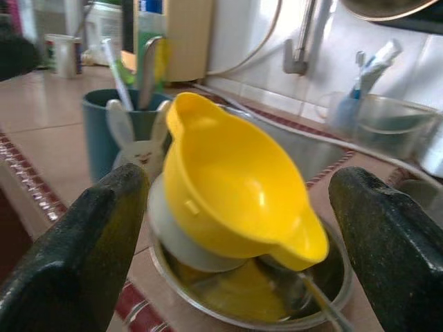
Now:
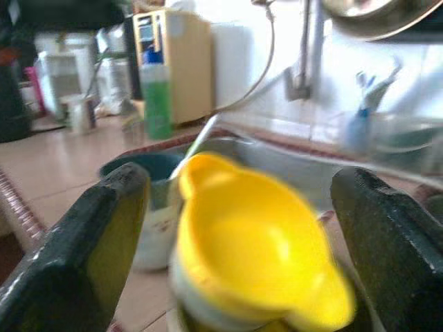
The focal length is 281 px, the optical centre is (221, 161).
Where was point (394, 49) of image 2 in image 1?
[396, 33]
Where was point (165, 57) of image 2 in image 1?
[164, 7]
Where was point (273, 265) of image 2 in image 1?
[258, 211]
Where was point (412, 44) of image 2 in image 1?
[413, 31]
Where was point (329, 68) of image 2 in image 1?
[328, 46]
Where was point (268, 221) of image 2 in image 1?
[258, 172]
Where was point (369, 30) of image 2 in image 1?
[374, 10]
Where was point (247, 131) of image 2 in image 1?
[238, 100]
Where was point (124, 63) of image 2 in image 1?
[118, 10]
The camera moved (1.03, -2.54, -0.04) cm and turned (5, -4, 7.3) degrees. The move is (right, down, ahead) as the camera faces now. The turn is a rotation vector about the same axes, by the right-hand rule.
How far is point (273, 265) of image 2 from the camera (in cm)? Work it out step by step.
Match in image 1: (258, 211)
Lens distortion: small
Without the rotation = (258, 211) rotated by (-5, 4, -7.3) degrees = (287, 231)
Shift in y = 231 - 265 = -34 px
Pixels from centre = 231 - 161 = 70 px
Depth = (focal length * move down - pixels from centre * move ahead) / shift = (281 * (-2.54) - 70 * (-0.04)) / (-34) = (-713.74 - (-2.8)) / (-34) = -710.94 / (-34) = 20.9 cm
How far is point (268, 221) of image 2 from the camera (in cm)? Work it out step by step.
Match in image 1: (258, 172)
Lens distortion: small
Without the rotation = (258, 172) rotated by (-5, 4, -7.3) degrees = (281, 191)
Shift in y = 191 - 221 = -30 px
Pixels from centre = 191 - 161 = 30 px
Depth = (focal length * move down - pixels from centre * move ahead) / shift = (281 * (-2.54) - 30 * (-0.04)) / (-30) = (-713.74 - (-1.2)) / (-30) = -712.54 / (-30) = 23.8 cm
